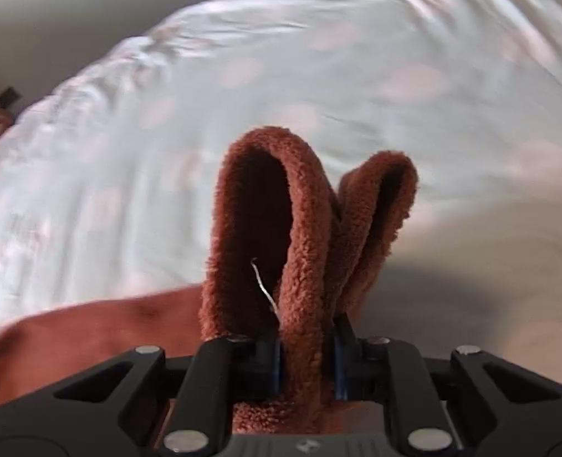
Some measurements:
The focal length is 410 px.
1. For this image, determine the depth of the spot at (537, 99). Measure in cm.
34.5 cm
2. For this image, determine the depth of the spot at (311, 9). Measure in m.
0.598 m
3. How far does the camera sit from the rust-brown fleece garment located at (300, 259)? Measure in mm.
117 mm
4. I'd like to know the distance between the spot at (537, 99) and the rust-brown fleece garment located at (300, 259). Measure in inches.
14.4 in
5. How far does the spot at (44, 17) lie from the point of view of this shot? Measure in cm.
145.5 cm
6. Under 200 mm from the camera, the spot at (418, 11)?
No
